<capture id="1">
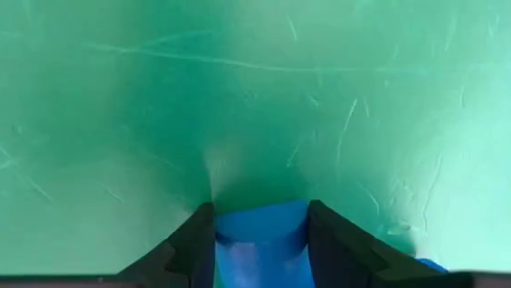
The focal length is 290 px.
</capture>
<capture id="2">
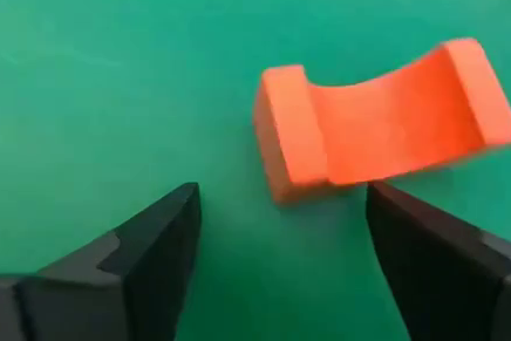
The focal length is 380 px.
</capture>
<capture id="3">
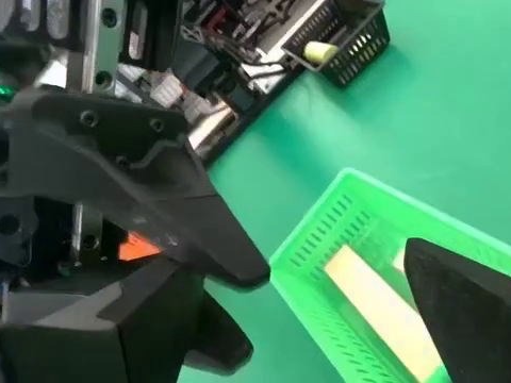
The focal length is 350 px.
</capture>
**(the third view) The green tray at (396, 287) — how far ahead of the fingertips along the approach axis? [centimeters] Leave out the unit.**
12.0

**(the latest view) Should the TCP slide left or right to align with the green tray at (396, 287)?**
right

